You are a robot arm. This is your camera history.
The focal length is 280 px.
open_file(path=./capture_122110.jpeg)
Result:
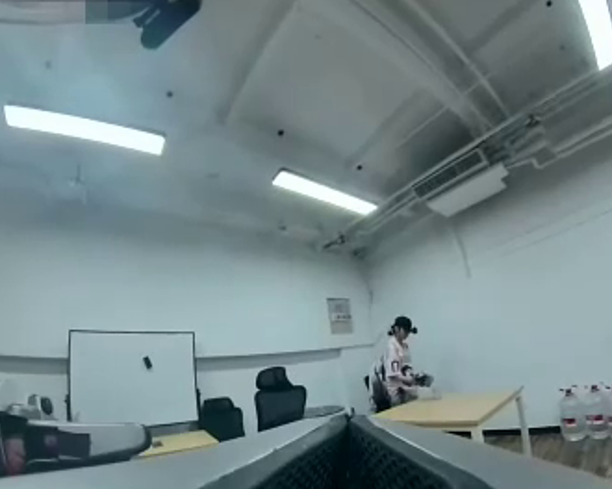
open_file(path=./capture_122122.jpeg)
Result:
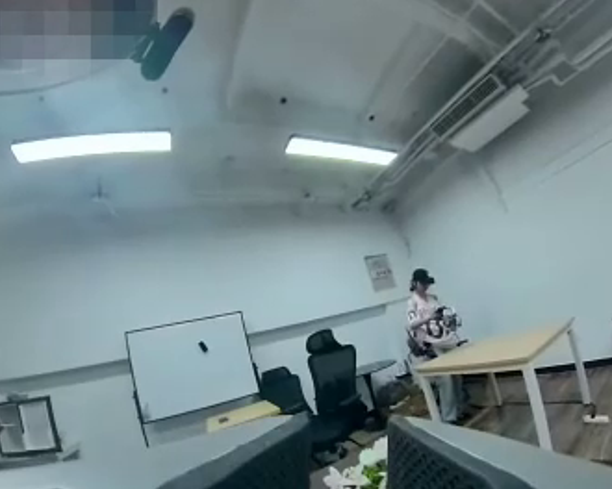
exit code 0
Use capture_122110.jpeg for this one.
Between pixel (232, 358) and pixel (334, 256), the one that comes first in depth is pixel (232, 358).
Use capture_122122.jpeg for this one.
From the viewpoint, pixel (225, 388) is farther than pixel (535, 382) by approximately 156 cm.
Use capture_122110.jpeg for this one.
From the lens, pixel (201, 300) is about 323 cm away.
